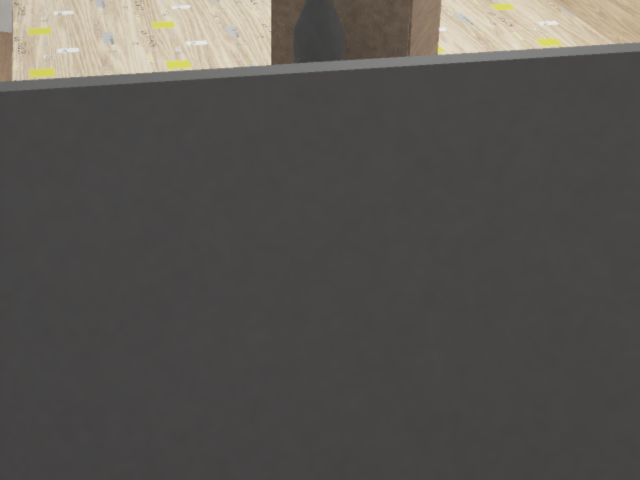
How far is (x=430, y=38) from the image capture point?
6.079ft

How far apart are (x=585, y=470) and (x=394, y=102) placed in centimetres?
43.6

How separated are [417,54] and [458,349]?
89.0cm

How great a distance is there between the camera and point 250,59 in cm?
208.9

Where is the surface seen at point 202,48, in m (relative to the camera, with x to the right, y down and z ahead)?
(-0.223, -0.364, 2.139)

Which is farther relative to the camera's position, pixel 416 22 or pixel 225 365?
pixel 416 22

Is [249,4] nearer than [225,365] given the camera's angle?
No

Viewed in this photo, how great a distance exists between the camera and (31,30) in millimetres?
2217

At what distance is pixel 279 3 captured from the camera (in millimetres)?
1712

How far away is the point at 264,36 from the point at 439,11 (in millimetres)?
439

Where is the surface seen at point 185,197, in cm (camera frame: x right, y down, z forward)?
(-9.9, -3.1, 83.0)

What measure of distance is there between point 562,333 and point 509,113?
0.221 metres

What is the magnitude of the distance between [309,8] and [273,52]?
153 mm

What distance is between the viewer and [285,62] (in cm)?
175.4

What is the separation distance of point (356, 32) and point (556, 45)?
64.4 centimetres

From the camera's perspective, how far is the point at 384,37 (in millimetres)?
1690

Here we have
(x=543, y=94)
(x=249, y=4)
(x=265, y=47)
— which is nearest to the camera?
(x=543, y=94)

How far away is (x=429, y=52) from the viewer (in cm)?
186.4

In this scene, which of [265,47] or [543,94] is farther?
[265,47]

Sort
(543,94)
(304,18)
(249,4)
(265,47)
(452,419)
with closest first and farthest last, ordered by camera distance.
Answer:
(543,94)
(452,419)
(304,18)
(265,47)
(249,4)

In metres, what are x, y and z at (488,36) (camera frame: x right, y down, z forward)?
(0.335, -0.405, 2.237)

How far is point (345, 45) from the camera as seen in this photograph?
5.621 ft

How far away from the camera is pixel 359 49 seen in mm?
1710
